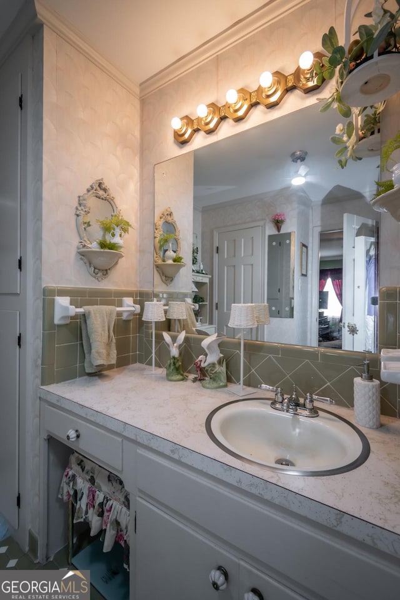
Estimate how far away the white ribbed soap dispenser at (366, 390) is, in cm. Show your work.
Edge pixels: (366, 359), (366, 428)
Actual span ≈ 22.5 cm
Span in the image = 428 - 359 = 69 px
Focal length ≈ 280 px
Distance from the camera = focal length · actual span / span in the image = 280 · 22.5 / 69 = 91.3 cm
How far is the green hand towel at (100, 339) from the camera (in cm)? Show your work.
Edge pixels: (96, 305), (95, 373)
Actual span ≈ 34.5 cm
Span in the image = √((96 - 95)² + (373 - 305)²) = 68 px
Distance from the camera = focal length · actual span / span in the image = 280 · 34.5 / 68 = 142.1 cm
